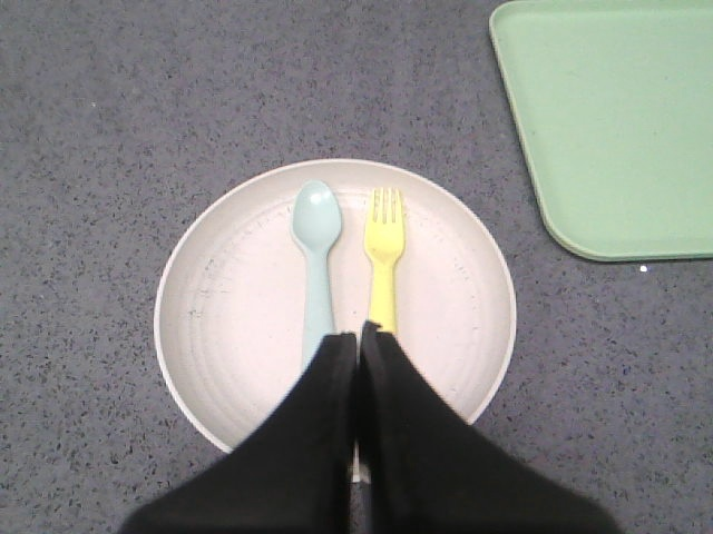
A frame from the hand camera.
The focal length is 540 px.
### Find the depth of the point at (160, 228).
approximately 363 mm

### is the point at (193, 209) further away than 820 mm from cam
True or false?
false

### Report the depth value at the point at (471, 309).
approximately 324 mm

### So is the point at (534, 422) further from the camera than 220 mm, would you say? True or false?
true

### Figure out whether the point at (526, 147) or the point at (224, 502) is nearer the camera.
the point at (224, 502)

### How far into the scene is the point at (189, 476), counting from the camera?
approximately 278 mm

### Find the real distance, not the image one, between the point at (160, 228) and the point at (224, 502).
approximately 327 mm

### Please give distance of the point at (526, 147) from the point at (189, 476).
approximately 294 mm

